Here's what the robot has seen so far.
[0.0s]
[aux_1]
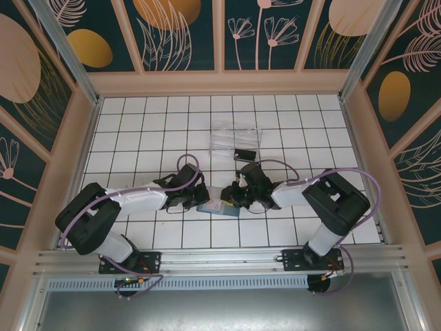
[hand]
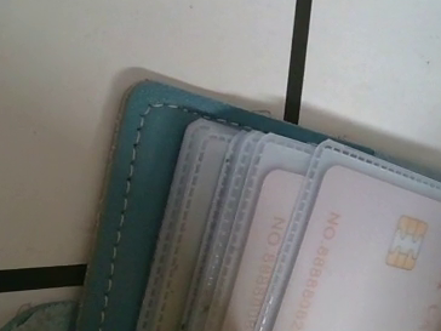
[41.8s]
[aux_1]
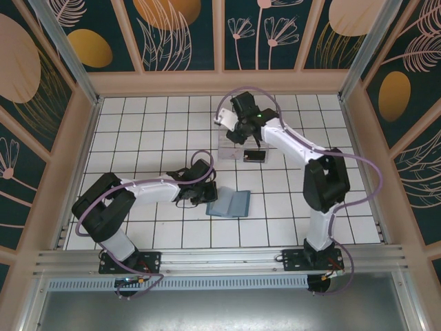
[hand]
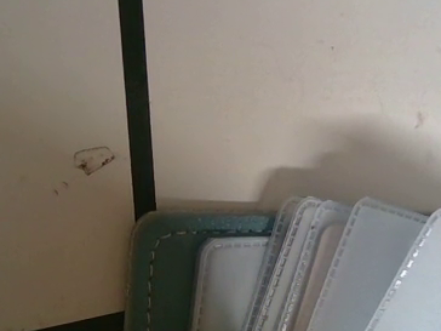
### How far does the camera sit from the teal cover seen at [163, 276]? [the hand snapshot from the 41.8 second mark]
~86 mm

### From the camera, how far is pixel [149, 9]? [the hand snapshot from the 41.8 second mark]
~81 mm

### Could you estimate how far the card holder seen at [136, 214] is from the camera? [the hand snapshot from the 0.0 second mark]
~86 mm

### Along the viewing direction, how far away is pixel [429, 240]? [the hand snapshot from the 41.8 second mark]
~100 mm

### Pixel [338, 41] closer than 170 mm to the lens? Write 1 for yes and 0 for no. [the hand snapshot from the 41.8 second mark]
1

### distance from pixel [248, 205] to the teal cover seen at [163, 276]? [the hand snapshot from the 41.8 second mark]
~21 mm

